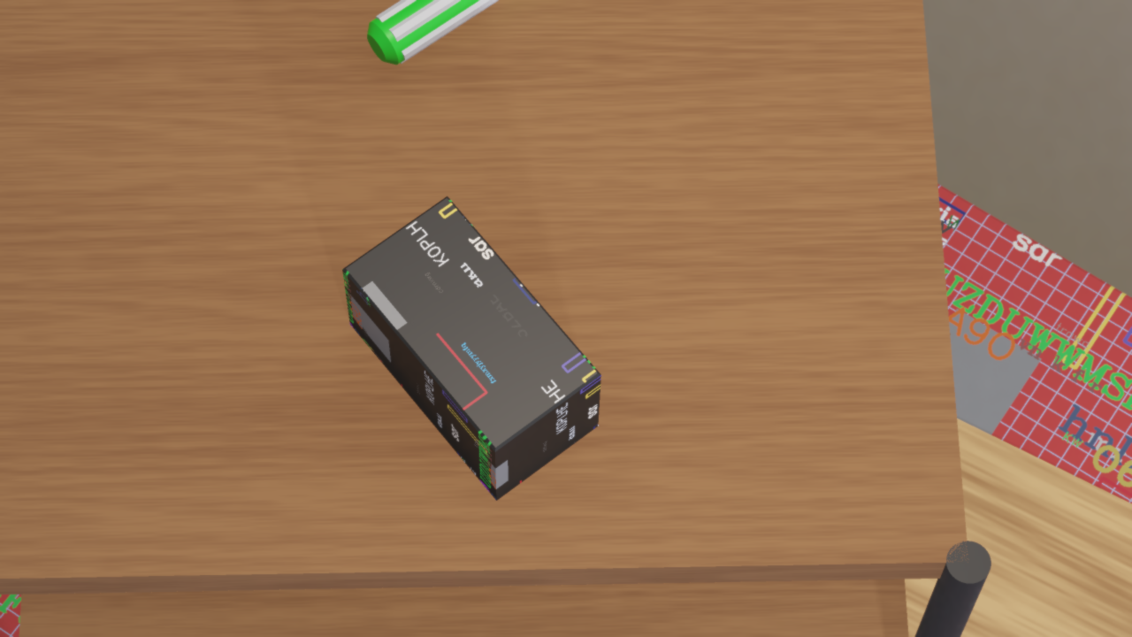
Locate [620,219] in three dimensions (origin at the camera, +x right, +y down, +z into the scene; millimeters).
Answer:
(18, -32, 940)

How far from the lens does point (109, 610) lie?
1033 mm

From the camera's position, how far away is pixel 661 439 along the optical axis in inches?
35.80

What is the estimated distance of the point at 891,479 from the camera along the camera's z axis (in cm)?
90.5

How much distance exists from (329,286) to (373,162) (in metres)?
0.046

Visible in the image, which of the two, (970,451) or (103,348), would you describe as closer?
(103,348)

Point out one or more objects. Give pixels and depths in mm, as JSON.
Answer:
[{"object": "box", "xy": [472, 347], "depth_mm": 874}]

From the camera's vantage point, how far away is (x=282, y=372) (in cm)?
91.7

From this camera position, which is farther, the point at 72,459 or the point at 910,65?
the point at 910,65

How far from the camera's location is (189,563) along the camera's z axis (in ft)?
2.924

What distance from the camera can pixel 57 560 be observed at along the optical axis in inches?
35.08

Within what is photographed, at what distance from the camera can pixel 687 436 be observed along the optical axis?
910mm

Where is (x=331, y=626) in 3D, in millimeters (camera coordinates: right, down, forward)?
(-83, 109, 1032)

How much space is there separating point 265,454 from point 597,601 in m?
0.177

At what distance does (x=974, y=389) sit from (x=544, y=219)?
0.359 m

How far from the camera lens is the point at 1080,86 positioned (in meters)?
1.750

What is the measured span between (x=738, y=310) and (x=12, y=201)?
237mm
